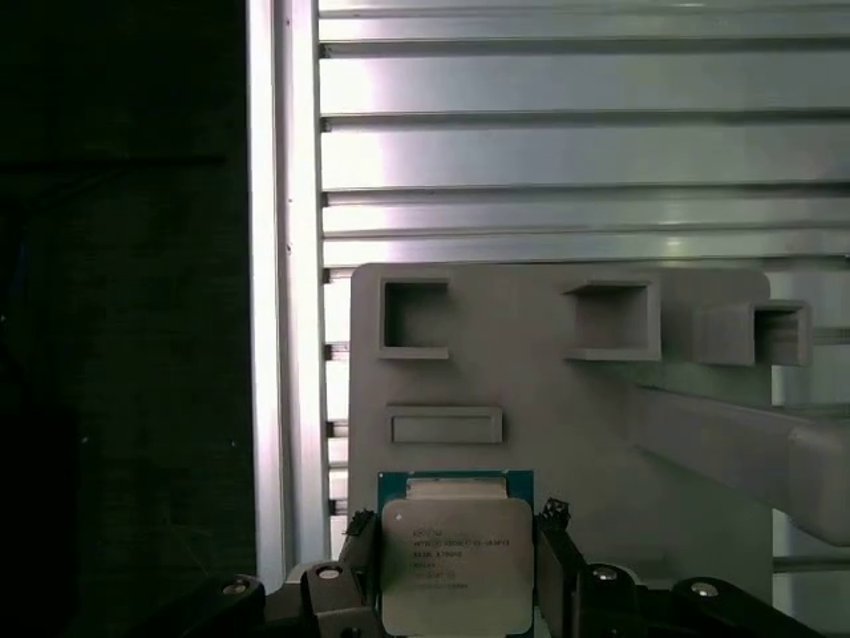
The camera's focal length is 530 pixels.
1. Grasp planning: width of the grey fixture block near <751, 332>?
28 mm
